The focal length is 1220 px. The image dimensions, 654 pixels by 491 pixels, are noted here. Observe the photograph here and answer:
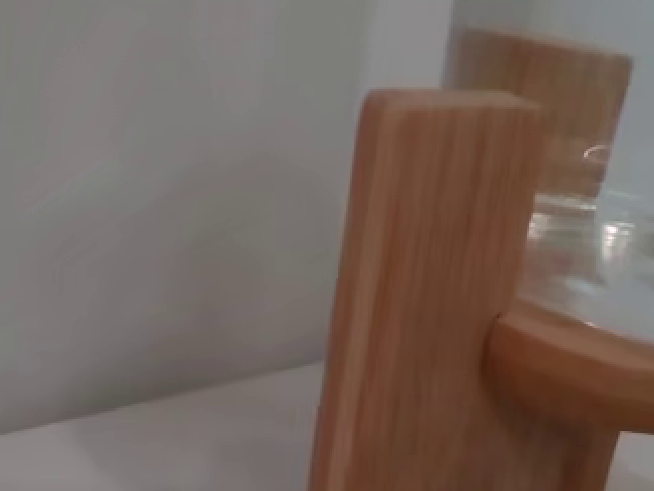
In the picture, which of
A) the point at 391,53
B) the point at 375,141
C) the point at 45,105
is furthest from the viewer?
the point at 391,53

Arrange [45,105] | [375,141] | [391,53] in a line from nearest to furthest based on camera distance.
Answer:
[375,141] < [45,105] < [391,53]

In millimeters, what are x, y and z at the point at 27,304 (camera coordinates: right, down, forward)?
(-97, 19, 391)

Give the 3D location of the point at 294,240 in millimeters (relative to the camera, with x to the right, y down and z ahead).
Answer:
(-12, -2, 467)

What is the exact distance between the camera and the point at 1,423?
1.307ft

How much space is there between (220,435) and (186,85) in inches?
4.61

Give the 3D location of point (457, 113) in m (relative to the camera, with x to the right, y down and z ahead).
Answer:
(0.023, -0.023, 0.216)

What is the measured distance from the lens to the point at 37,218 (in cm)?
38.3

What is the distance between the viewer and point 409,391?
229 mm

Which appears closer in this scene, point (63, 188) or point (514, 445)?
point (514, 445)

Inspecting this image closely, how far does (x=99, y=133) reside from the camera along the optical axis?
389mm

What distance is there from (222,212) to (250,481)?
0.10 metres

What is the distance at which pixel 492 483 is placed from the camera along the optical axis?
0.811ft

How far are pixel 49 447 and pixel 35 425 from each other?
0.03 metres

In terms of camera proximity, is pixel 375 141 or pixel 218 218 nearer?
pixel 375 141

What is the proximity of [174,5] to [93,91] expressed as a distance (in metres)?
0.04

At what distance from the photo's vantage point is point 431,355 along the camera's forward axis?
229mm

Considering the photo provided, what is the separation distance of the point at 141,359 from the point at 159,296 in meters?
0.02

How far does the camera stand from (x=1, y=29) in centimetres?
35.4

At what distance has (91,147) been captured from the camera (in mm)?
389

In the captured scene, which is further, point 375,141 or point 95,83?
point 95,83

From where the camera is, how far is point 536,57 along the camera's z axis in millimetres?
245

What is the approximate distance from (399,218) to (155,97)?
20.1cm
